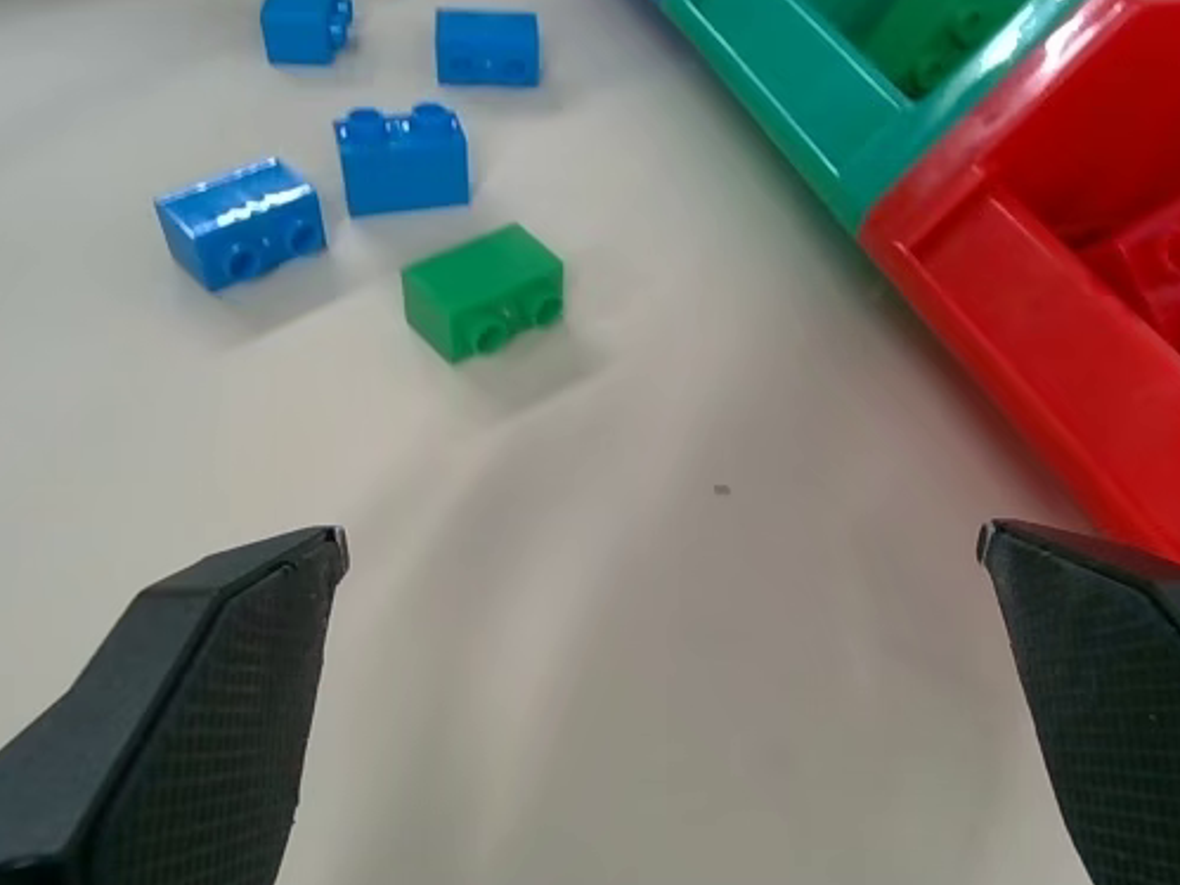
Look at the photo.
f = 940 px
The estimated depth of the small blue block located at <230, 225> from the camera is twenty-one centimetres.
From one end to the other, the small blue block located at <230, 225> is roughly four centimetres.
